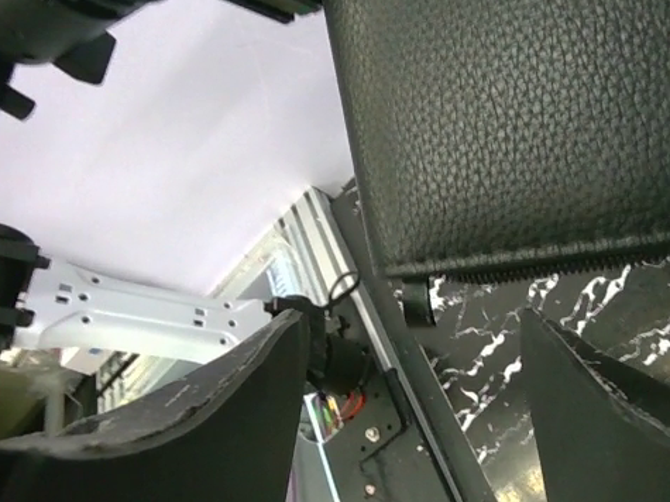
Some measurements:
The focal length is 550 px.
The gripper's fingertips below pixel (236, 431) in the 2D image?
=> no
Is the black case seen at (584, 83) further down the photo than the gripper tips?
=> no
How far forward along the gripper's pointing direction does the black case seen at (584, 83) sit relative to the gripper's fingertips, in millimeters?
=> 9
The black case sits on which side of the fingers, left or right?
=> right
